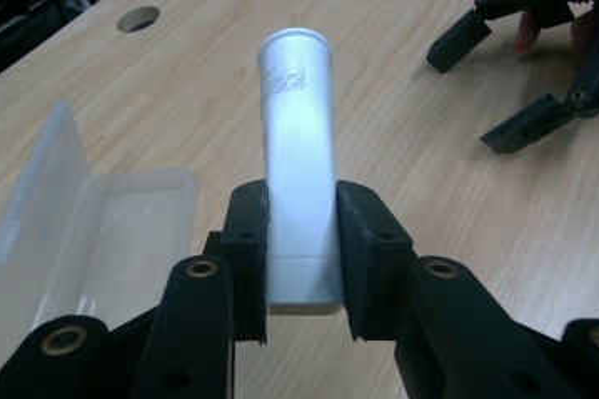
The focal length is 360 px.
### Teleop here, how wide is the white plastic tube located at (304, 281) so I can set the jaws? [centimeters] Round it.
2 cm

